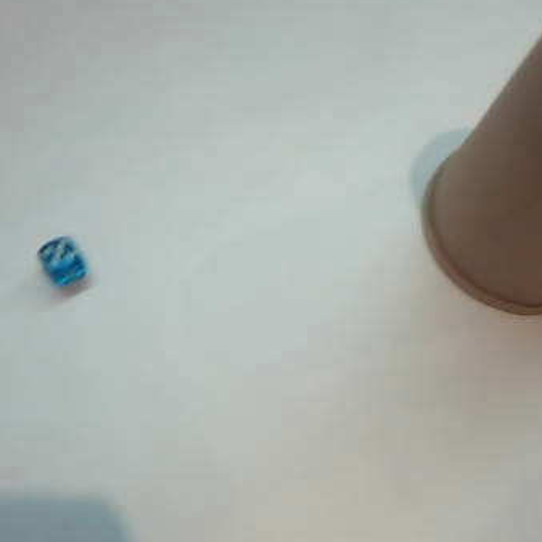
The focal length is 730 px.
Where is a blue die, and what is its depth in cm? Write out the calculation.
Pixel: (61, 261)
Edge pixels: (51, 239), (73, 282)
Apparent size = sqrt((73 - 51)^2 + (282 - 239)^2) = 48 px
Real size ≈ 1.5 cm
Depth = focal length * real size / apparent size = 730 * 1.5 / 48 = 22.8 cm
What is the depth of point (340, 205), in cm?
27.3
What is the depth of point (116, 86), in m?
0.276
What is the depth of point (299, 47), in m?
0.294
